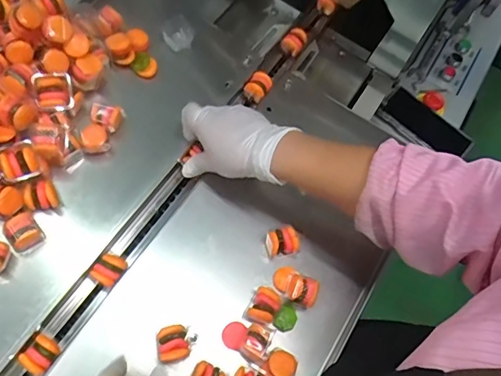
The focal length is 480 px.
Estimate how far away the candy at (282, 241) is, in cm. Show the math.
Edge pixels: (264, 244), (299, 237)
Real span: about 4.0 cm
Span in the image = sqrt((299 - 264)^2 + (244 - 237)^2) = 36 px
Distance = focal length * real span / span in the image = 480 * 4.0 / 36 = 53.3 cm
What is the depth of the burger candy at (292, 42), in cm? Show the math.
Edge pixels: (305, 31), (284, 52)
Real span: about 4.2 cm
Span in the image = sqrt((305 - 284)^2 + (52 - 31)^2) = 30 px
Distance = focal length * real span / span in the image = 480 * 4.2 / 30 = 67.2 cm
